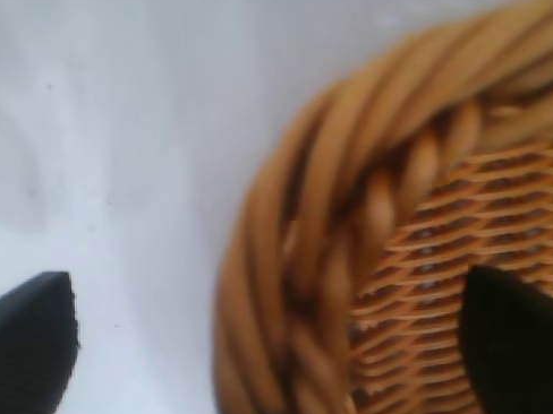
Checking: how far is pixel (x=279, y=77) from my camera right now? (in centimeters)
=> Approximately 16 cm
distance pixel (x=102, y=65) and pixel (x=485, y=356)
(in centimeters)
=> Approximately 11 cm
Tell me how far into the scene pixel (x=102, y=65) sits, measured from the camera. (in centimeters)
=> Approximately 14 cm
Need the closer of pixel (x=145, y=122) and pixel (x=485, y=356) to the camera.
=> Pixel (x=485, y=356)
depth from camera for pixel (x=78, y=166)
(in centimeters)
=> Approximately 15 cm
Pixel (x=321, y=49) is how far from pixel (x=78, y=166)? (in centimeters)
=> Approximately 7 cm
